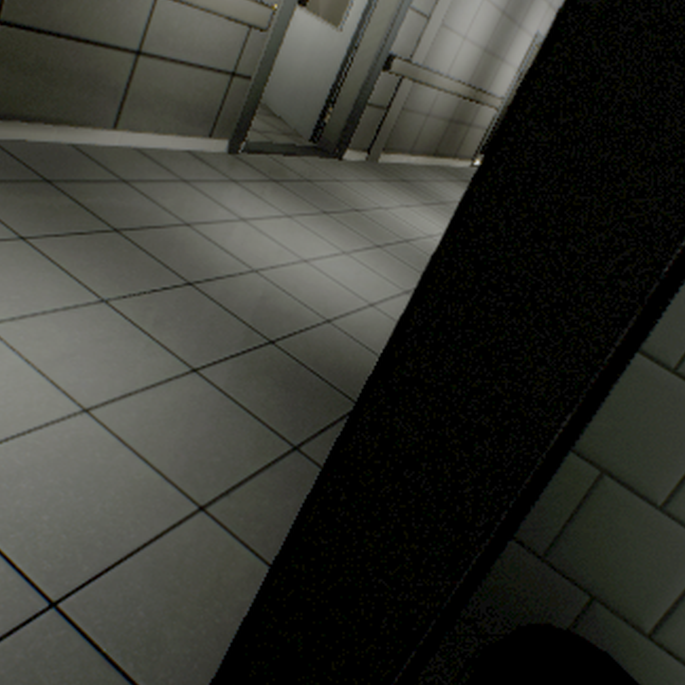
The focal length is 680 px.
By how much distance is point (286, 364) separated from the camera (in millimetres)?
2942

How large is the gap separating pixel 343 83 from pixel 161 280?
4.13 m

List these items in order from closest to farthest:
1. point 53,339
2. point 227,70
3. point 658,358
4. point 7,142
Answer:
point 658,358
point 53,339
point 7,142
point 227,70

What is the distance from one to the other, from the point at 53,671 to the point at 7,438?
714 millimetres

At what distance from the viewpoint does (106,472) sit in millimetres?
2026

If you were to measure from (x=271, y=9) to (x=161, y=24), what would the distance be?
3.09 feet

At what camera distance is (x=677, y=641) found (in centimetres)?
135

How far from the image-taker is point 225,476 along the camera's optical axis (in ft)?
7.23

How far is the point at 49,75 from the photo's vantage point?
3739 mm

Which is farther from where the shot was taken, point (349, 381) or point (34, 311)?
point (349, 381)

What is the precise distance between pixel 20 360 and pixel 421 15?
572 centimetres

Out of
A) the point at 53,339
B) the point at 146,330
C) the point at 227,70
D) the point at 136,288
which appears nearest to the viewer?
the point at 53,339

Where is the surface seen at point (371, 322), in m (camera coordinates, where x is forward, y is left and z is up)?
(3.69, -0.17, 0.12)

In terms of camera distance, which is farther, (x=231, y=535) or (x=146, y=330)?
(x=146, y=330)

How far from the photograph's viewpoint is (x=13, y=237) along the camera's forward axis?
2.91 m

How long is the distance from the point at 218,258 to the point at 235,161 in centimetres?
191

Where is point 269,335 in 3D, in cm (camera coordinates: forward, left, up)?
(310, 32, 4)

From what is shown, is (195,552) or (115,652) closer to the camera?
(115,652)

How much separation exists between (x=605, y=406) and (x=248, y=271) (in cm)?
254

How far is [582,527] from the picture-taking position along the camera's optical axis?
1396 mm

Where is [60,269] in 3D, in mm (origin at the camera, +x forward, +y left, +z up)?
(2851, 1139, 309)

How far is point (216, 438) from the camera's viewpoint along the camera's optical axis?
2345 millimetres

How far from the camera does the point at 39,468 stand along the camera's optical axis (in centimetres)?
194
